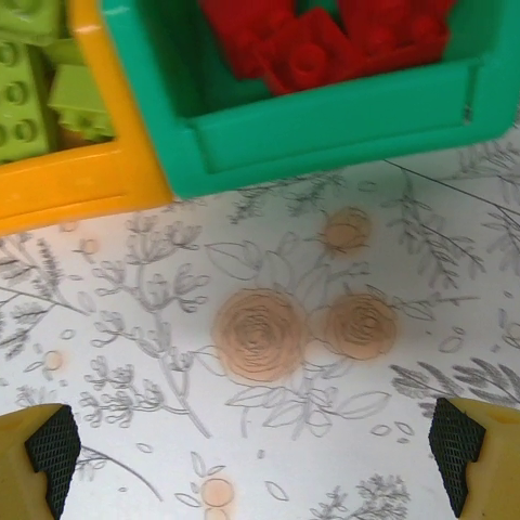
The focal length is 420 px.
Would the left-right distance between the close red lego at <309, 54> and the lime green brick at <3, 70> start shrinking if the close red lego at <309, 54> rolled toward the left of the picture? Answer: Yes
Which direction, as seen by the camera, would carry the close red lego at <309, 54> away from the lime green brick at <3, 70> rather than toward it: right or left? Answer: Right
